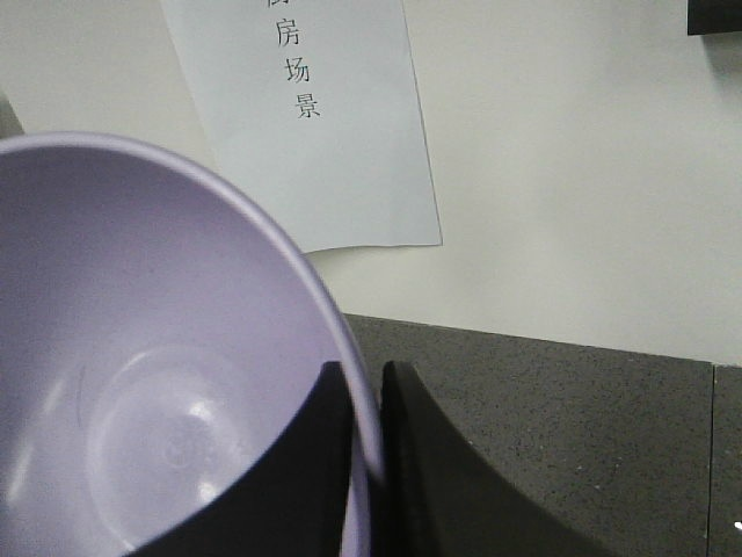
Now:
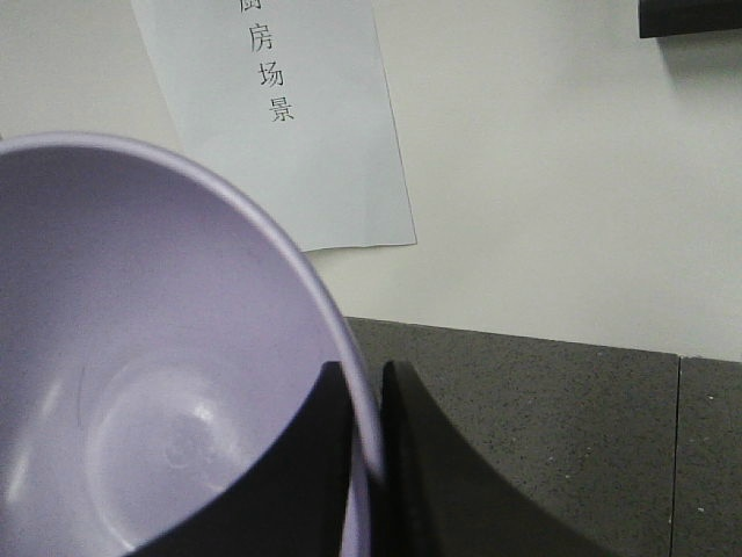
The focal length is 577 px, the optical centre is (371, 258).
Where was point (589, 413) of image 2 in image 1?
[620, 422]
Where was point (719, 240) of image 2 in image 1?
out of view
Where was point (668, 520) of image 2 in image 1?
[703, 535]
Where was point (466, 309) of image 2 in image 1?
[491, 311]
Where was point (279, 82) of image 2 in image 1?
[306, 78]
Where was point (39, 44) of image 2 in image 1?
[66, 39]
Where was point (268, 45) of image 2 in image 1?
[295, 40]
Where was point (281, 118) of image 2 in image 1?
[306, 115]
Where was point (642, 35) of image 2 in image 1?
[690, 32]
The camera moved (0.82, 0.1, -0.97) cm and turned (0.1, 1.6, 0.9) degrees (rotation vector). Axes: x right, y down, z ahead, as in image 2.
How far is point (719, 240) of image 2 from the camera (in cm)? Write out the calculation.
Match in image 1: out of view, so can't triangulate
Estimated depth ≈ 46.0 cm
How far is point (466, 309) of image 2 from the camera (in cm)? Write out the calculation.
Match in image 1: (491, 311)
Lens distortion: small
Corrected for the turn = (491, 311) rotated by (-0.1, -1.6, -0.9) degrees = (475, 310)
Disparity in x = 475 - 466 = 9 px, too small to triangulate
Estimated depth ≈ 63.0 cm
